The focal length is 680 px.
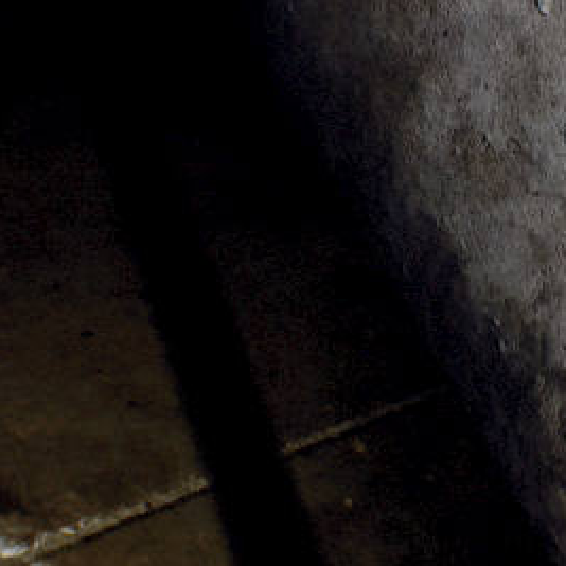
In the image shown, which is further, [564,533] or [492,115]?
[564,533]

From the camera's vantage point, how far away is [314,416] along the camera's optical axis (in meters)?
1.34

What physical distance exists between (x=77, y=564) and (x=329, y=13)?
1.10 m

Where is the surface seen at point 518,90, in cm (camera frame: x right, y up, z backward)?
(37, 30, -98)

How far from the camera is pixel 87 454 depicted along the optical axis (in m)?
1.26

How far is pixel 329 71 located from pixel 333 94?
53mm

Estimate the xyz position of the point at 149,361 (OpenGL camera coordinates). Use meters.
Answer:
(-0.22, -0.13, -1.36)

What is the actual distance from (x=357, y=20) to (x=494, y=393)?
31.3 inches

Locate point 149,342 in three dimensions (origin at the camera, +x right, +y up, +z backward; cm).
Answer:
(-23, -10, -138)

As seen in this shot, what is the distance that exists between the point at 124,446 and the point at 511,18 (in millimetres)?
945

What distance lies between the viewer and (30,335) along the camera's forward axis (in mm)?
1358

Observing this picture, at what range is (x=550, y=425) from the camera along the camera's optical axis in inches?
45.0

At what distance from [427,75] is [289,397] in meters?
0.66

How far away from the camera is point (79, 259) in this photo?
57.3 inches

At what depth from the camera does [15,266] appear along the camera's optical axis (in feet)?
4.69

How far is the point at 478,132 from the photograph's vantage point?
1099 millimetres

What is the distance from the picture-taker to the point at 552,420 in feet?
3.72

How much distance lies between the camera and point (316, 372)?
4.56 feet

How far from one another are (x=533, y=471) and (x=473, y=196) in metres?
0.51
